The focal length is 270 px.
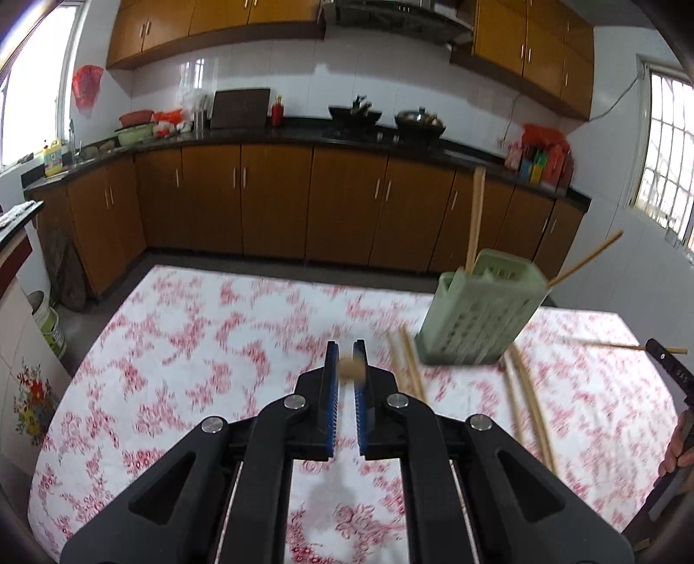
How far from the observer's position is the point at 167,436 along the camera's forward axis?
18.6 centimetres

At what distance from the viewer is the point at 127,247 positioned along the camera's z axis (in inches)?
48.29

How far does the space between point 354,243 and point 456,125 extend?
3.832 feet

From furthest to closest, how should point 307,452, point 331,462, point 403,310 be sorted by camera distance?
point 403,310 → point 331,462 → point 307,452

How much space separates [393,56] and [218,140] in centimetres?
124.9

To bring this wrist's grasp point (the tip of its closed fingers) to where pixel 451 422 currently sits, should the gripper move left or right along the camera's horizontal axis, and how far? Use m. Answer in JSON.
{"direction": "right", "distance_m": 0.034}

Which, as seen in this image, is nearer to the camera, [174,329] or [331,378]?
[331,378]

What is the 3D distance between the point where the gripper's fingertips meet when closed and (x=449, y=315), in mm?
178

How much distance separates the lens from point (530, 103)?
137.0cm

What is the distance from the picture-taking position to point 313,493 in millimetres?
178

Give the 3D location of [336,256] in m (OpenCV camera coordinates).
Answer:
(-0.057, -0.146, 1.541)

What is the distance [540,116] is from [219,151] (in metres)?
2.333

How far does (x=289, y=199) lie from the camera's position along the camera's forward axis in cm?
133.5

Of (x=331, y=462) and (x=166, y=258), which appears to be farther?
(x=166, y=258)

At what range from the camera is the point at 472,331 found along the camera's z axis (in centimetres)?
28.4

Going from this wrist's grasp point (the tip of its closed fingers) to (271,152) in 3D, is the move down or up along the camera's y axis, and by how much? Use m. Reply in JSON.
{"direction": "up", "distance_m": 0.677}

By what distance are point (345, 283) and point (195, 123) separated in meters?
1.538

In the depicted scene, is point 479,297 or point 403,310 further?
point 403,310

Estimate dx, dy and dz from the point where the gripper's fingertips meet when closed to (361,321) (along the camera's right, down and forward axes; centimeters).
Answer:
(2.1, 2.0, 23.8)

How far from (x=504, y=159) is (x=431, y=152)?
2.841 ft

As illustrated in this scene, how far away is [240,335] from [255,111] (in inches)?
67.72

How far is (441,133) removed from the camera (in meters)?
1.329

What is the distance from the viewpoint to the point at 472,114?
149.8 cm

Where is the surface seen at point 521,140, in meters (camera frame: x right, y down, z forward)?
(1.351, -1.090, 1.527)

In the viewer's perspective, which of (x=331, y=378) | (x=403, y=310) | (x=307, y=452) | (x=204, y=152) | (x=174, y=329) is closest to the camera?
(x=307, y=452)

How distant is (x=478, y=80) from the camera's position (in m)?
1.336

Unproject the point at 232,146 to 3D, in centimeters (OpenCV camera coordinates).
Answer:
(-57.6, -68.5, 114.8)
